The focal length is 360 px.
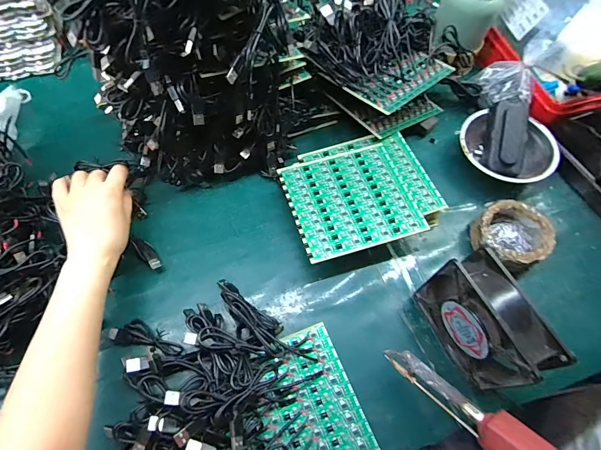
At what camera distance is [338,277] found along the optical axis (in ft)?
1.536

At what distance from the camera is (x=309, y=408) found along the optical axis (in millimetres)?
390

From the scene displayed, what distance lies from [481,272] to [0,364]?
501mm

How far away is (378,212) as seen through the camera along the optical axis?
0.463m

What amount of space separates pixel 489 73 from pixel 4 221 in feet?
2.303

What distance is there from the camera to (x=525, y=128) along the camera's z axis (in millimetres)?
529

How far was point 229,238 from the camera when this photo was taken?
1.583 ft

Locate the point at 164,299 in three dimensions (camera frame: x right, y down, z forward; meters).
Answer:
(-0.173, 0.094, 0.439)

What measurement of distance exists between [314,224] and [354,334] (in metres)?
0.142

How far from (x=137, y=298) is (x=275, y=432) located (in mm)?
226

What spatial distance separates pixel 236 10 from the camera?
0.382m

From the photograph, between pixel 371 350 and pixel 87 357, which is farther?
pixel 371 350

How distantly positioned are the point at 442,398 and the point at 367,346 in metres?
0.112

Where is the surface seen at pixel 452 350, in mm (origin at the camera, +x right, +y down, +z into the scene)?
(174, 145, 425)

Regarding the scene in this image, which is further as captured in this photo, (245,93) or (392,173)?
(392,173)

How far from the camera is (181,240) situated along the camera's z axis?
1.566 ft

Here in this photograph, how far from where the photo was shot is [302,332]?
428mm

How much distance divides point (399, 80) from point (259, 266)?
324 mm

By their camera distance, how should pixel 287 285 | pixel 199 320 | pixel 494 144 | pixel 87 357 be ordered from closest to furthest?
pixel 87 357
pixel 199 320
pixel 287 285
pixel 494 144

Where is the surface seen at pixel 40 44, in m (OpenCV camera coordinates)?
(-0.445, -0.309, 0.577)

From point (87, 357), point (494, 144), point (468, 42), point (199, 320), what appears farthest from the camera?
point (468, 42)

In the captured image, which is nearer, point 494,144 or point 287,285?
point 287,285

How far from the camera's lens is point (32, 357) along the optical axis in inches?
12.17
